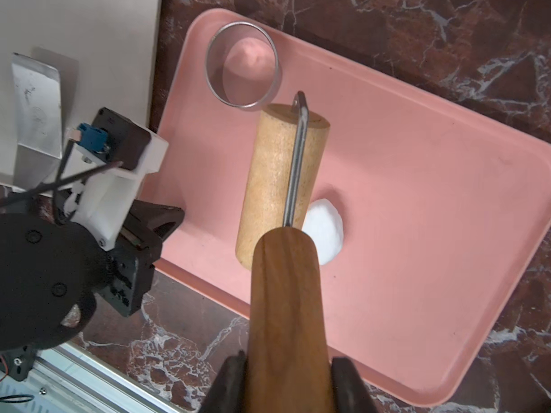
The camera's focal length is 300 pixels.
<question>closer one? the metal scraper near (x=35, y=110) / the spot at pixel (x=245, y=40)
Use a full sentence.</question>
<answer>Between the metal scraper near (x=35, y=110) and the spot at pixel (x=245, y=40), the lens is nearest to the spot at pixel (x=245, y=40).</answer>
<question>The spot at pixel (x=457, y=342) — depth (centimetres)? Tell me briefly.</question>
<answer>The spot at pixel (x=457, y=342) is at a depth of 30.9cm.</answer>
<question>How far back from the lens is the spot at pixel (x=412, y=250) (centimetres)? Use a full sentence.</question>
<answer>Looking through the camera, the spot at pixel (x=412, y=250) is about 30.4cm away.</answer>
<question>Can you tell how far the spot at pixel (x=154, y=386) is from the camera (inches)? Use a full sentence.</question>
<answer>The range from the camera to the spot at pixel (x=154, y=386) is 15.7in.</answer>
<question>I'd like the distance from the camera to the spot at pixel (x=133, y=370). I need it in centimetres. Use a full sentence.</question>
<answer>The distance from the camera to the spot at pixel (x=133, y=370) is 40.1cm.</answer>
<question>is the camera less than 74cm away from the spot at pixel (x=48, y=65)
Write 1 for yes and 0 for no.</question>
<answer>1</answer>
